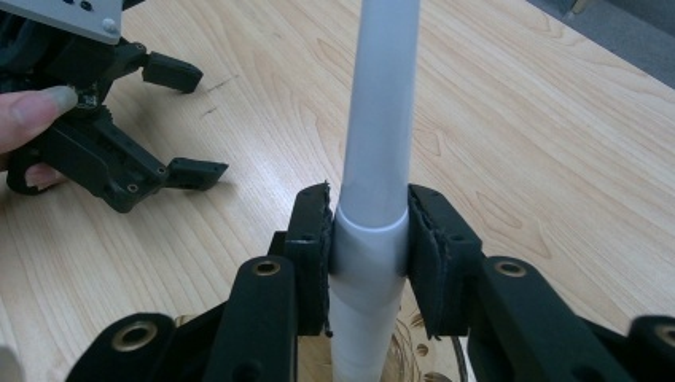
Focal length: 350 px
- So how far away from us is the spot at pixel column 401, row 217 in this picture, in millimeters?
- 89 millimeters
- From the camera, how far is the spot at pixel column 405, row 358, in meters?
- 0.181 meters
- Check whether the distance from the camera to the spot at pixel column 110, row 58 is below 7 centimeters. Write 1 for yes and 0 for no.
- 0
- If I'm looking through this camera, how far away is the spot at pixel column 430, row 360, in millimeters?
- 161 millimeters
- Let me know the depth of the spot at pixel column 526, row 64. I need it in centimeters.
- 29.2 centimeters
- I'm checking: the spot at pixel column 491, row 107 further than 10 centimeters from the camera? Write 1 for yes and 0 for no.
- 1
